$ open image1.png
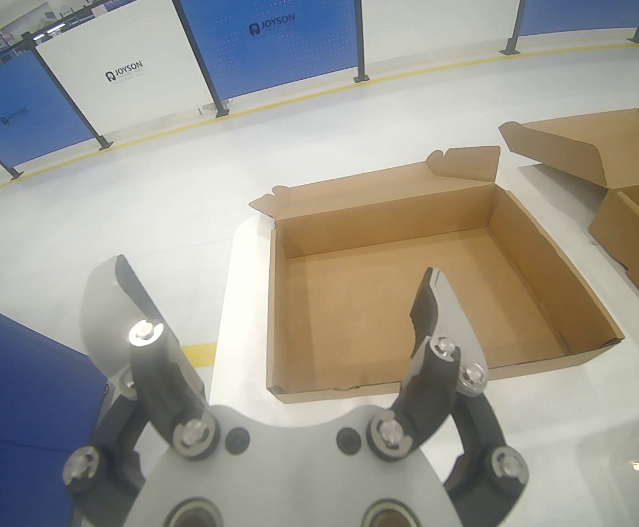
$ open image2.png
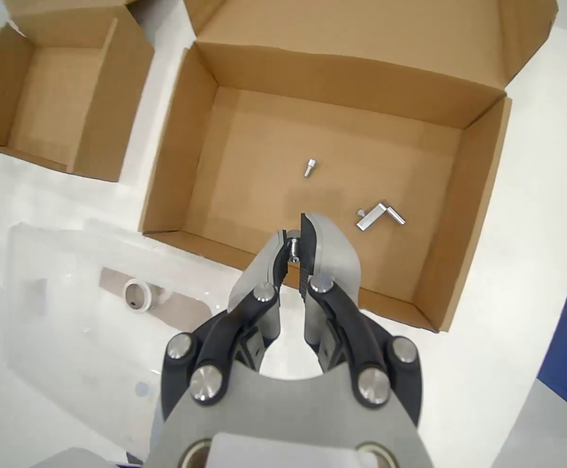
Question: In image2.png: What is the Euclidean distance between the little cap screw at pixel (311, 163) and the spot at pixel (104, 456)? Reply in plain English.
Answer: Just about 0.56 m.

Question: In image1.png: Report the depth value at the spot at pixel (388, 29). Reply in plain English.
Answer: It's 2.36 m away.

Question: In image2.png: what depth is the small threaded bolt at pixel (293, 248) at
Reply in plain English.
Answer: Its depth is about 0.13 m.

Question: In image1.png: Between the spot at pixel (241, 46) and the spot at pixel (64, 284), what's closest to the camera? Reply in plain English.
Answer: The closer one is the spot at pixel (64, 284).

